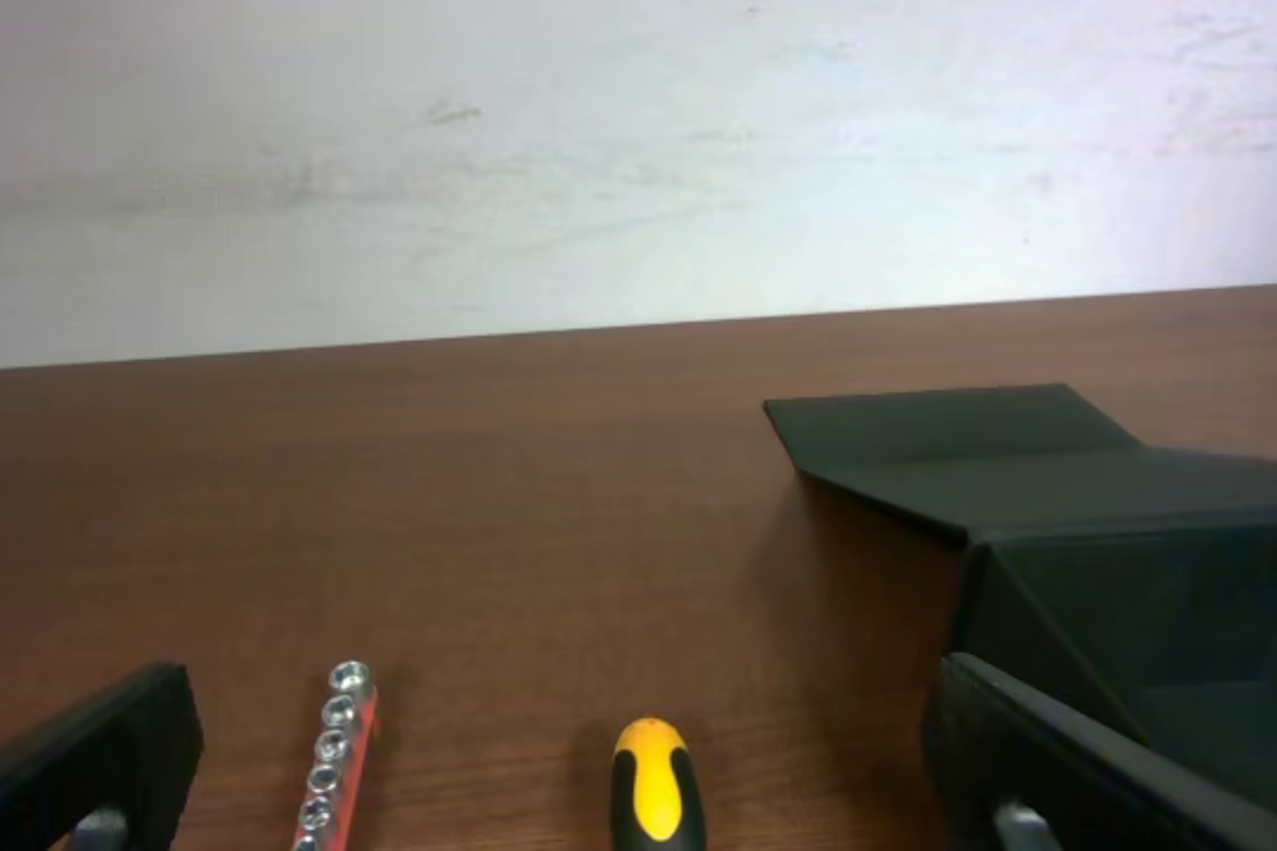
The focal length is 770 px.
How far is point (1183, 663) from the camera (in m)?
0.284
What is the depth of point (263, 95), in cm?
51.3
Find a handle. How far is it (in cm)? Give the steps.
Position in the image: (653, 790)
Opposite edges: (613, 784), (696, 784)
Apparent size = 696 - 613 = 83 px
Real size ≈ 2.6 cm
Distance = focal length * real size / apparent size = 770 * 2.6 / 83 = 24.1 cm
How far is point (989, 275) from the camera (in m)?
0.616
